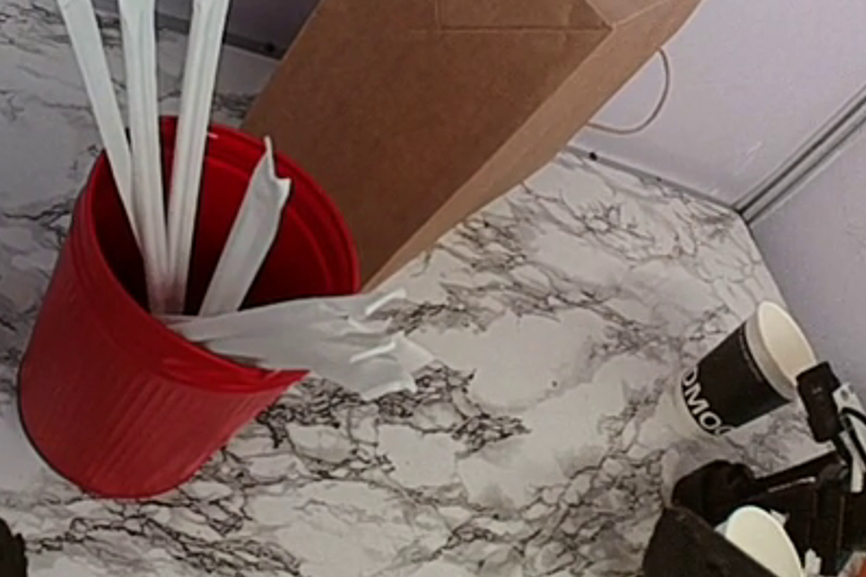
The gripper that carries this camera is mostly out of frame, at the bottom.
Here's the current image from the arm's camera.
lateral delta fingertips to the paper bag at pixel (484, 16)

Right 0.067 m

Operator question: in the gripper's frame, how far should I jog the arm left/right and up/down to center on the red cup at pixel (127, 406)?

Left 0.073 m; down 0.090 m

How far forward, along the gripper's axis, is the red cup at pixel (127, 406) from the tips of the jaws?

0.131 m

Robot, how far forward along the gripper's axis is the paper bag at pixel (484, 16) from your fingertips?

0.250 m

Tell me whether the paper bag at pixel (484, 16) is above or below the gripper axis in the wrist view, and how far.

Up 0.023 m

